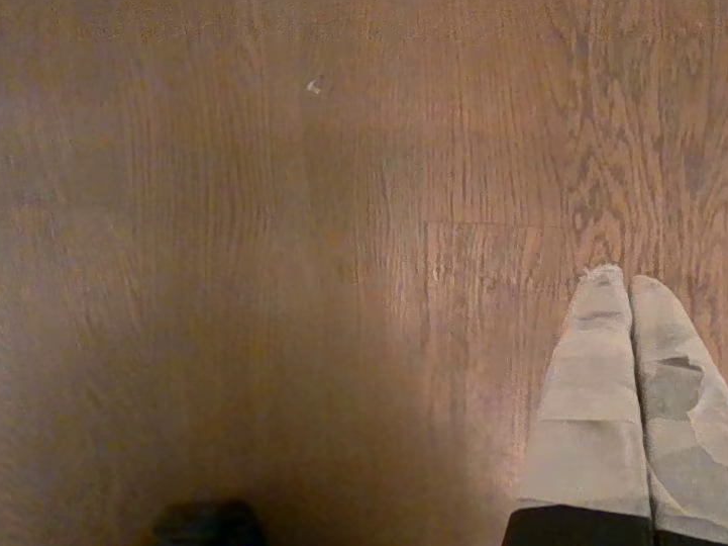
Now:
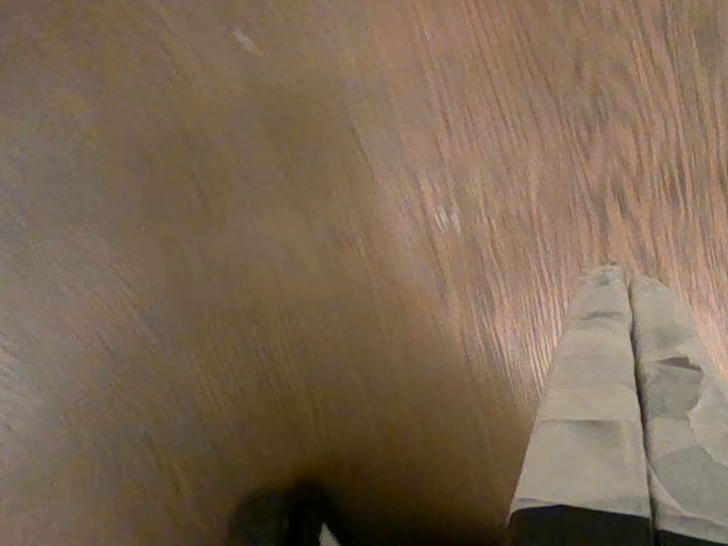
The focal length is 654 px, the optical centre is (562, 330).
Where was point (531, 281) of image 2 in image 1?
[507, 345]
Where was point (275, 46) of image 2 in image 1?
[336, 97]
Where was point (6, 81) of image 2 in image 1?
[98, 77]
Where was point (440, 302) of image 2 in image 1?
[420, 348]
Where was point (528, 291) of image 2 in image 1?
[502, 354]
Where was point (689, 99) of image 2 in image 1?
[671, 211]
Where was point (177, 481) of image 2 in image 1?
[109, 483]
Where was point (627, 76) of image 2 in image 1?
[623, 182]
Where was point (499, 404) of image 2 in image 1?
[451, 461]
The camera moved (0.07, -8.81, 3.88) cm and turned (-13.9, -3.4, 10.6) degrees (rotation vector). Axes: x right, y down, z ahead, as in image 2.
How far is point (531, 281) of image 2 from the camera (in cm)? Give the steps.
Same point in image 1: (507, 345)
Lens distortion: small
With the camera's turn undone = (507, 345) rotated by (13.9, 3.4, -10.6) degrees = (534, 192)
Parallax in y = 192 − 281 = -89 px
Pixels from centre = 192 − 330 = -138 px
Depth = (focal length × move down − pixels from centre × move ahead) ÷ parallax = (654 × (-8.81) − (-138) × 3.88) ÷ (-89) = (-5761.74 − (-535.44)) ÷ (-89) = -5226.3 ÷ (-89) = 58.7 cm
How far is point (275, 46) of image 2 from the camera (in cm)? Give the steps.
Same point in image 1: (336, 97)
Lens distortion: small
With the camera's turn undone = (336, 97) rotated by (13.9, 3.4, -10.6) degrees = (297, -45)
Parallax in y = -45 − 46 = -91 px
Pixels from centre = -45 − 330 = -375 px
Depth = (focal length × move down − pixels from centre × move ahead) ÷ parallax = (654 × (-8.81) − (-375) × 3.88) ÷ (-91) = (-5761.74 − (-1455)) ÷ (-91) = -4306.74 ÷ (-91) = 47.3 cm
